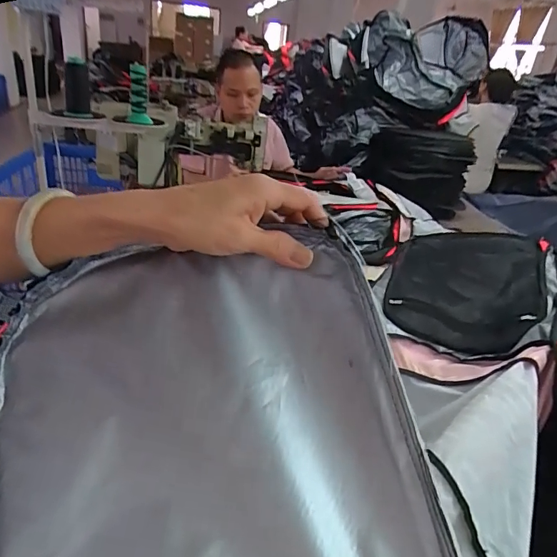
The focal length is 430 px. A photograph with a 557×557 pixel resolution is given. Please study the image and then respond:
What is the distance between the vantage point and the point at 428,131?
1.975m

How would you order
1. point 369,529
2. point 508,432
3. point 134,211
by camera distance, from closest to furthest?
point 369,529 < point 134,211 < point 508,432

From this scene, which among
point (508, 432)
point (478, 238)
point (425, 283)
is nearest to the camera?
point (508, 432)

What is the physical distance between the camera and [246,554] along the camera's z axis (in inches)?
10.36

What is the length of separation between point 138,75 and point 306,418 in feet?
2.807

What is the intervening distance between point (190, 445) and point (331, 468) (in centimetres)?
9.4

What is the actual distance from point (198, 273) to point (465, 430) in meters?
0.437

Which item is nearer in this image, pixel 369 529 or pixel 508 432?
pixel 369 529

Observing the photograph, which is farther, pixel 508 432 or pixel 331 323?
pixel 508 432

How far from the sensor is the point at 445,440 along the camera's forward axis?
0.563m

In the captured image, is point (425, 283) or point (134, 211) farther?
point (425, 283)

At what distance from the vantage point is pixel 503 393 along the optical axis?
583 mm

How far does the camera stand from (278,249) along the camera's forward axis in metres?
0.315

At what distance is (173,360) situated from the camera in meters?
0.310

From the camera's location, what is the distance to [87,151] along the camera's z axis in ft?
4.117

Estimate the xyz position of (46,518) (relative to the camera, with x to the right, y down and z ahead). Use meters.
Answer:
(-0.149, 0.154, 0.279)

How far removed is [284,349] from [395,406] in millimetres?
83

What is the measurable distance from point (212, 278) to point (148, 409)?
102 millimetres

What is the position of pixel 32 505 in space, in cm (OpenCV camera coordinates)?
(-16.0, 14.8, 28.2)

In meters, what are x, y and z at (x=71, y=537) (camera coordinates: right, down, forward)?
(-0.130, 0.163, 0.274)

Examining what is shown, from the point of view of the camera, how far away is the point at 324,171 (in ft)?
5.397

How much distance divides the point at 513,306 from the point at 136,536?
78.5cm

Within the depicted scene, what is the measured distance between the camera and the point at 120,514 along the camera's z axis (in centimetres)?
27.9
